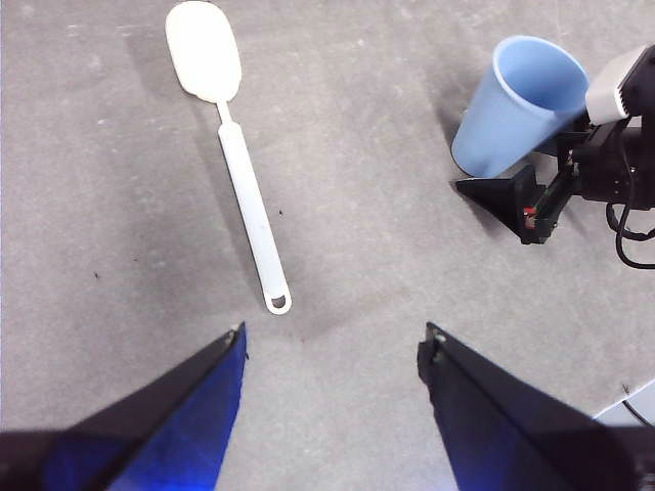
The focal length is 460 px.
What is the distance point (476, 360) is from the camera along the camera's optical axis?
106 mm

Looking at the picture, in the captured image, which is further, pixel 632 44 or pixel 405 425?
pixel 632 44

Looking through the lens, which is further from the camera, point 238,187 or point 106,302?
point 238,187

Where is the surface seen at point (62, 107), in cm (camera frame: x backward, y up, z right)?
(-38.9, 11.5, -22.7)

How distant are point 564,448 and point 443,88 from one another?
476 millimetres

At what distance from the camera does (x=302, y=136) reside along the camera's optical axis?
429 millimetres

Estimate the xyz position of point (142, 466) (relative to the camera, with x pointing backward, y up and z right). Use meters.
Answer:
(-0.075, -0.036, -0.031)

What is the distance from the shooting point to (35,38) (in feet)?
1.345

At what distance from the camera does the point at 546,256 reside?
16.98 inches

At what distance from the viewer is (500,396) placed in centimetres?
8.9

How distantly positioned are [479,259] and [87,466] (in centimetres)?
38.9

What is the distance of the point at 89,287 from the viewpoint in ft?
1.103

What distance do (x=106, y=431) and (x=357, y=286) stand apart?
30.7 centimetres

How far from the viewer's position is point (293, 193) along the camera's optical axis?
15.78 inches

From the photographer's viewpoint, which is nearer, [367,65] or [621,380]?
[621,380]

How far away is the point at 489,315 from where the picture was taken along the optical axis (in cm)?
39.5

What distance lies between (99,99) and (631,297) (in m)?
0.508

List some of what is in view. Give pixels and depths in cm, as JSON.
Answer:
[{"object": "brush", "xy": [244, 184], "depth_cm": 37.8}, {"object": "cup", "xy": [512, 113], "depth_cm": 36.2}]
